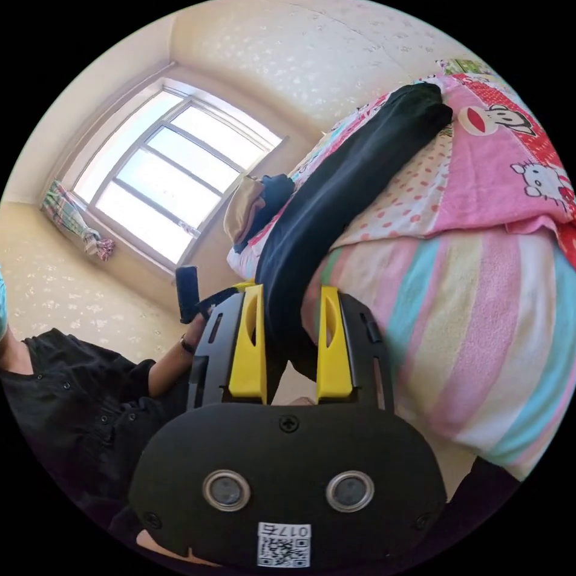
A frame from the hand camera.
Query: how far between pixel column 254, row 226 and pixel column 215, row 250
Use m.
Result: Around 1.10 m
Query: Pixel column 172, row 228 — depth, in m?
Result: Around 1.48 m
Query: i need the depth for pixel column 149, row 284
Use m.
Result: Around 1.35 m
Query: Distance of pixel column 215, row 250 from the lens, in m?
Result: Around 1.56 m
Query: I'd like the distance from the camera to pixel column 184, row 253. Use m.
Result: Around 1.49 m
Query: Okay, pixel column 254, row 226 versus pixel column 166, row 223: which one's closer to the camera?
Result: Pixel column 254, row 226
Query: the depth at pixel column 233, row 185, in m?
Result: Around 1.58 m
